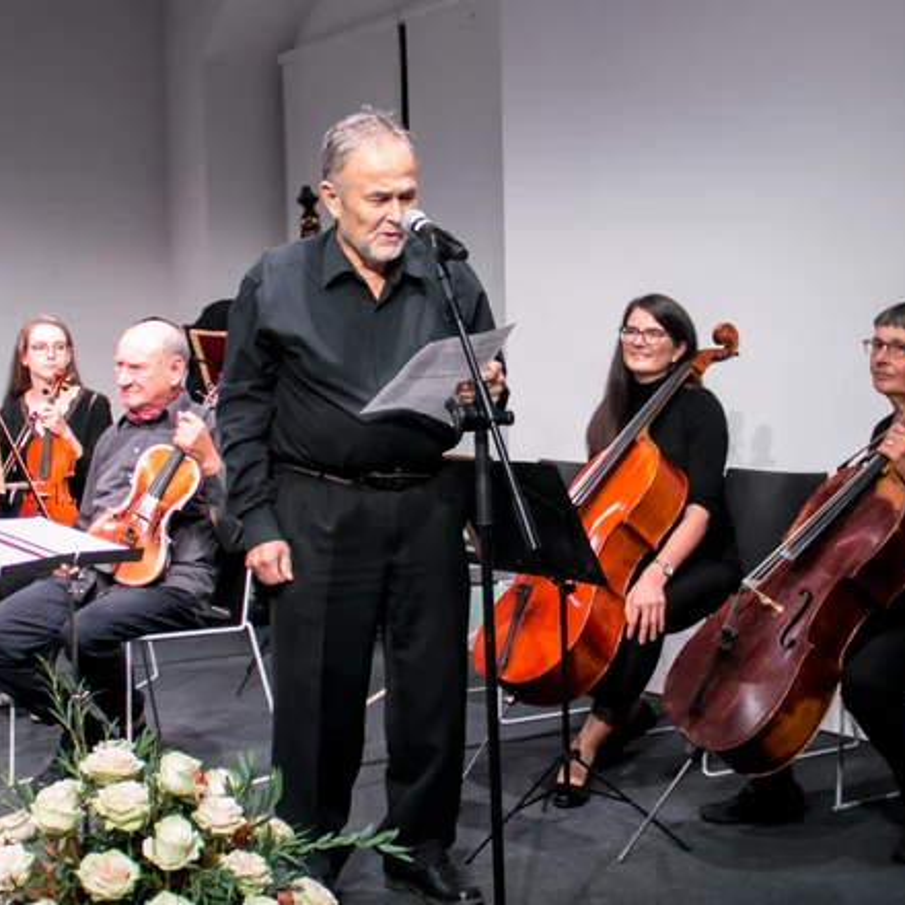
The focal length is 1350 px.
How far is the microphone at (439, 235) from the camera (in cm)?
231.0
